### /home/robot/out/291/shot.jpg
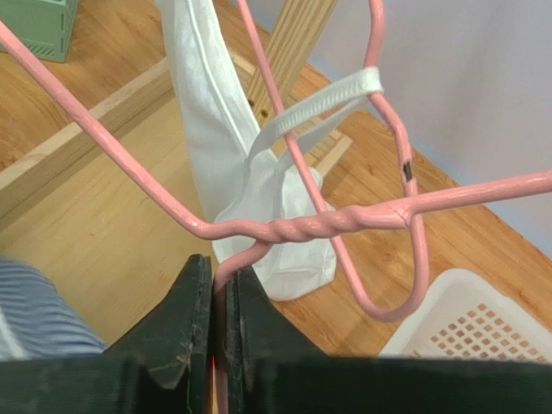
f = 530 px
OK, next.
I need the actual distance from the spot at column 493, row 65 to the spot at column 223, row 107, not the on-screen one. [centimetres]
47.3

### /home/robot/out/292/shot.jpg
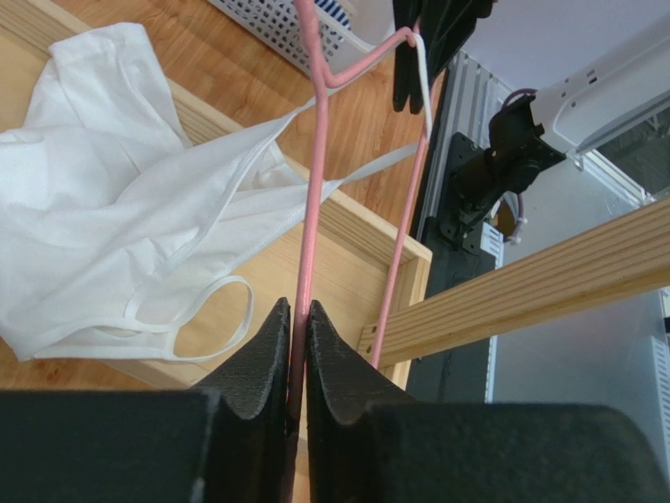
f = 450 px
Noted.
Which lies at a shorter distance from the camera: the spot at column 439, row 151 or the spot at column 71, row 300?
spot at column 71, row 300

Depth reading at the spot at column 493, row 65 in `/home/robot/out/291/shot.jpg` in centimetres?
64.8

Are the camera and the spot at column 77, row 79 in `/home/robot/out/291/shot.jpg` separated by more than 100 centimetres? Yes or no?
no

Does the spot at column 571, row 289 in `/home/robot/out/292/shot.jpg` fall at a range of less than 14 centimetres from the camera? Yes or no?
no

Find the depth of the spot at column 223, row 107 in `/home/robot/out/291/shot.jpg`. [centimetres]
28.7

